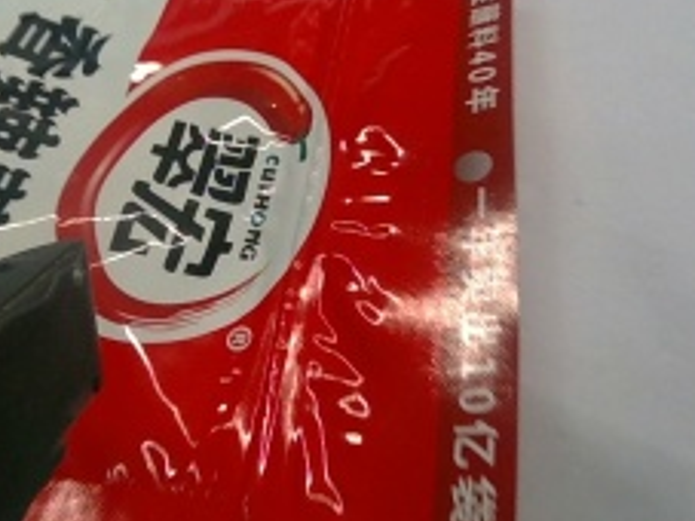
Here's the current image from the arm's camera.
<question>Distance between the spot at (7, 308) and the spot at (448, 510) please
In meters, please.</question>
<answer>Around 0.072 m.</answer>
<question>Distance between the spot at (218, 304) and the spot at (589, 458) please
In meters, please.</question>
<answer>Around 0.078 m.</answer>
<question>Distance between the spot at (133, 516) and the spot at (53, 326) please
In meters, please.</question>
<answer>Around 0.056 m.</answer>
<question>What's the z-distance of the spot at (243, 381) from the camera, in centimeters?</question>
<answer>Around 12.9 cm.</answer>
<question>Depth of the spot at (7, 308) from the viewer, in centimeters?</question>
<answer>Around 7.2 cm.</answer>
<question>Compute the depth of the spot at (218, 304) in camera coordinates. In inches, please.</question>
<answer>Around 5.5 in.</answer>
